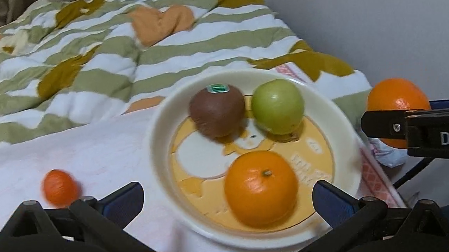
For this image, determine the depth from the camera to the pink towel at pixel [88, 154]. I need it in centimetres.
24.8 centimetres.
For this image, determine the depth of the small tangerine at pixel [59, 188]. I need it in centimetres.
19.3 centimetres.
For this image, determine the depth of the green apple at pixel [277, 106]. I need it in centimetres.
24.6 centimetres.
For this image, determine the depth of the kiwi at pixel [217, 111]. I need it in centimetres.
24.5 centimetres.
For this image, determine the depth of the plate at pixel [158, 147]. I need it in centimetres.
23.3 centimetres.
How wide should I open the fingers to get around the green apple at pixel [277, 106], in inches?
2.1 inches.
